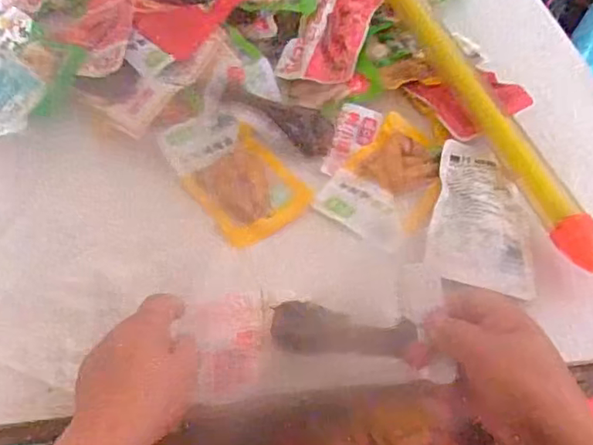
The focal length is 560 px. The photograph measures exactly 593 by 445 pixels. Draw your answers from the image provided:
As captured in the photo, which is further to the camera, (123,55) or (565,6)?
(565,6)

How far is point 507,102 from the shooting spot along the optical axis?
52.8cm

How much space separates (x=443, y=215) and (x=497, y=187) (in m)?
0.052

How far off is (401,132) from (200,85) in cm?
19.0

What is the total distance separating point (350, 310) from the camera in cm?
39.3

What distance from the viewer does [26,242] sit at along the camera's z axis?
435 mm

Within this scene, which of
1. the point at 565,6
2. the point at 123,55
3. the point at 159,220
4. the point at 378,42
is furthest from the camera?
the point at 565,6

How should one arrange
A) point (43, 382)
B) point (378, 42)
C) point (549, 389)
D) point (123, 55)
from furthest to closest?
point (378, 42)
point (123, 55)
point (43, 382)
point (549, 389)

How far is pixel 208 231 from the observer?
45.2cm

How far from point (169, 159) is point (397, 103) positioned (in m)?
0.219

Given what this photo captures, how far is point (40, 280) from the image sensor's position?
418mm

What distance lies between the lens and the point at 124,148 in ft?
1.615

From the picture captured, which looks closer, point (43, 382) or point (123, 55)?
point (43, 382)

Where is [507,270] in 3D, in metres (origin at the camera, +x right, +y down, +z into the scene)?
(0.160, 0.037, 0.449)

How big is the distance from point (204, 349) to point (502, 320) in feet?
0.641

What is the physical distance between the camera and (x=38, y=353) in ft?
1.264

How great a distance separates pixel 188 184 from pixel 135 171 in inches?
1.93

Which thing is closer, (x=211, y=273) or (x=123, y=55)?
(x=211, y=273)

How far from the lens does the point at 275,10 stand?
0.573m

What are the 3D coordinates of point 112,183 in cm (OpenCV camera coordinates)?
(-16.0, -3.4, 47.7)

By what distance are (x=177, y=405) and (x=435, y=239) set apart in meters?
0.243

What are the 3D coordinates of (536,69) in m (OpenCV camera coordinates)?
(0.240, -0.154, 0.598)

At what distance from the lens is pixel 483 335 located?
35.5 cm
